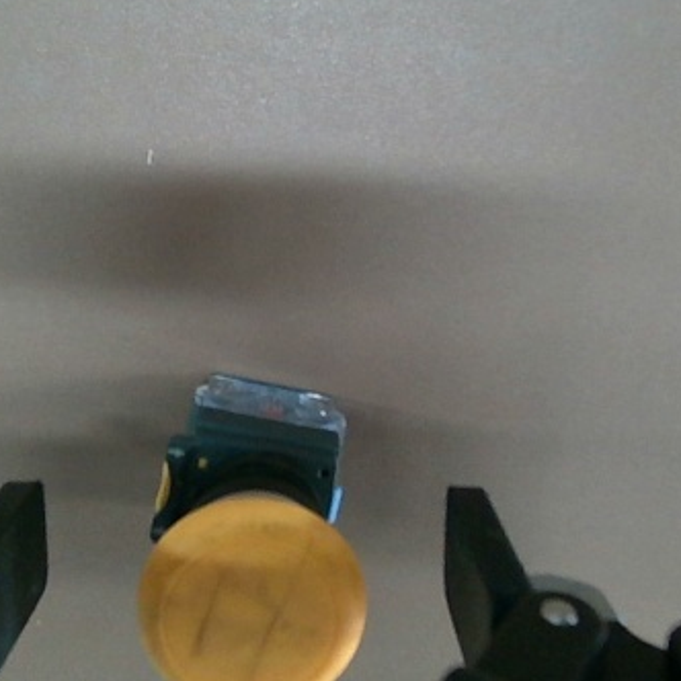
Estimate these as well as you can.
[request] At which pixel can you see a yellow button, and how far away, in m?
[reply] <253, 597>, 0.130 metres
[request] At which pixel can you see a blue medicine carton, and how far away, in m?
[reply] There isn't a blue medicine carton in this view.
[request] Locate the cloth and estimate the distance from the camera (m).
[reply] I don't see any cloth in this image.
